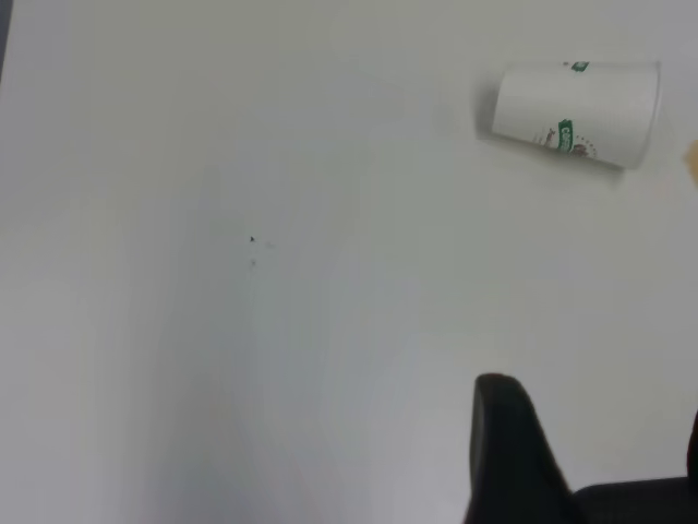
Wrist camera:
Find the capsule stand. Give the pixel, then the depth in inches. Capsule stand not visible.
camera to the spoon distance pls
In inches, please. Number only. Not in the image.
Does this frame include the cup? Yes.
